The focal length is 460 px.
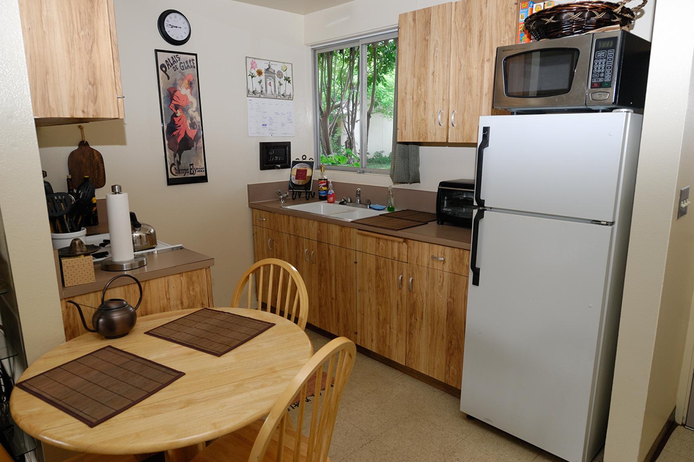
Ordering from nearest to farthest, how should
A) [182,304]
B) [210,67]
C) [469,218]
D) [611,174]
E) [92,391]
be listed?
[92,391] < [611,174] < [182,304] < [469,218] < [210,67]

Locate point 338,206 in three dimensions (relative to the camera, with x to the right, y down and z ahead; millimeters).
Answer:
(-73, -201, 3805)

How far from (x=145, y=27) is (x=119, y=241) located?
1.77 meters

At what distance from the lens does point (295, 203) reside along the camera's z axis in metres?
3.83

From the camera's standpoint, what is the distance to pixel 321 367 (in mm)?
1188

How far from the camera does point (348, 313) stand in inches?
125

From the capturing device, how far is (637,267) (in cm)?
185

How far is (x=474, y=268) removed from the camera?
227cm

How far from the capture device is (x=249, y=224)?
3.84m

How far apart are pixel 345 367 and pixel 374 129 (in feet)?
8.78

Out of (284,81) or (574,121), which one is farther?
(284,81)

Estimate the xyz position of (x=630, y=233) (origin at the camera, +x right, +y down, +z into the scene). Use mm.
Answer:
(1136, 9, 1861)

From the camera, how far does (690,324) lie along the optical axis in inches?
94.1

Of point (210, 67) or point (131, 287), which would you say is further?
point (210, 67)

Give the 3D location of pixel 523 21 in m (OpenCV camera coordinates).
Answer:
(0.87, -1.03, 2.29)

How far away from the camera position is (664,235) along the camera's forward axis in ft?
5.84

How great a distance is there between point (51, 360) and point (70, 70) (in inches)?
41.2

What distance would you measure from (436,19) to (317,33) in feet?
4.77

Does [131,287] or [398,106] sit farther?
[398,106]

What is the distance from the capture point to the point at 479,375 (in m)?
2.34

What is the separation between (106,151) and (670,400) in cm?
353

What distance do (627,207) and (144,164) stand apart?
285 cm

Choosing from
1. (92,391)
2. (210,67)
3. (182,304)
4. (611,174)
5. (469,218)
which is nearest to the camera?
(92,391)
